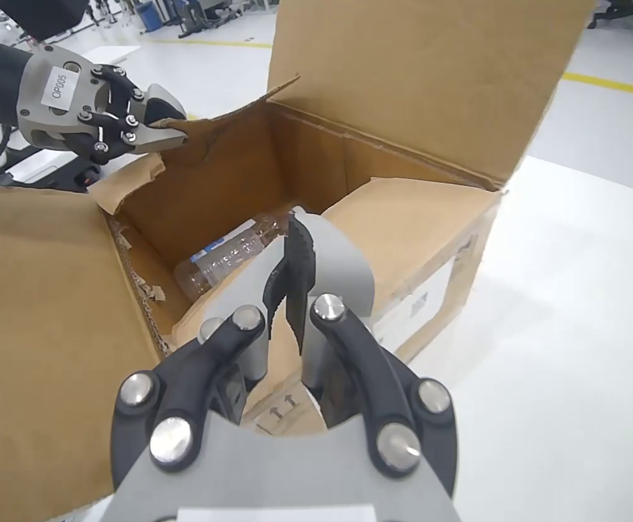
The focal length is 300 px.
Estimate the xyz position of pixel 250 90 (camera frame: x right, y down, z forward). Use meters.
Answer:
(-0.549, -1.390, 2.301)

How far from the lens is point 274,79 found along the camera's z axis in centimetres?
33.6

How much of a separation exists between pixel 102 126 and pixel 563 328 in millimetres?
434

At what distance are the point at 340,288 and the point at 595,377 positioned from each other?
0.301 metres

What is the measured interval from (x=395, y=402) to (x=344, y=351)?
16 millimetres

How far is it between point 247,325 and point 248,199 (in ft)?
1.044

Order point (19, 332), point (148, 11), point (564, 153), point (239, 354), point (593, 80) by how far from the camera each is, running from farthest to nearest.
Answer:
1. point (148, 11)
2. point (593, 80)
3. point (564, 153)
4. point (19, 332)
5. point (239, 354)

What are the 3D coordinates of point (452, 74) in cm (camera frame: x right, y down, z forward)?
(9.7, -13.2, 20.5)

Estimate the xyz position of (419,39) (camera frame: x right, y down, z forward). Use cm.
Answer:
(7.8, -16.6, 21.3)

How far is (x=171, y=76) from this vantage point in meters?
3.044

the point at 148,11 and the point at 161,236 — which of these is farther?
the point at 148,11

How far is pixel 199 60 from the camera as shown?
10.457ft

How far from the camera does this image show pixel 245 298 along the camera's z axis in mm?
94

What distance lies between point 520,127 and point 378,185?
0.111 meters

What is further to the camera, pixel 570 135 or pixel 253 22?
pixel 253 22

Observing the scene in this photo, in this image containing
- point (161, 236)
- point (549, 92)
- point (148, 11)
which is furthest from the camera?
point (148, 11)

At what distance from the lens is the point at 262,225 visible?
0.378 m

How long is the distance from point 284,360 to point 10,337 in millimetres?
150

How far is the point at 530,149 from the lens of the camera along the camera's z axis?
1305 millimetres

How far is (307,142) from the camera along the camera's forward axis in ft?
1.099

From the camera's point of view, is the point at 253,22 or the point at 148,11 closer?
the point at 253,22

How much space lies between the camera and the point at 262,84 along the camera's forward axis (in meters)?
2.324

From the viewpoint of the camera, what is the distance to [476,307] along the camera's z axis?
1.060 ft
